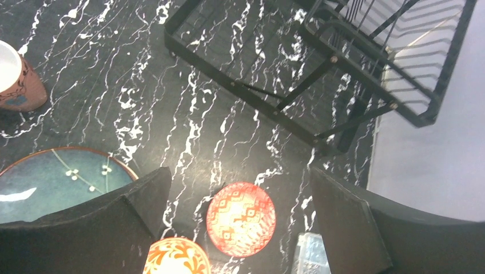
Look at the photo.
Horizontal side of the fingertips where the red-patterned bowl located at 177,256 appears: left
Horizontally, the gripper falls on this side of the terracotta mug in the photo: right
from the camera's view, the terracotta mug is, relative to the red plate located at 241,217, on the left.
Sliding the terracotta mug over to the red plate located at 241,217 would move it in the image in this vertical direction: down.
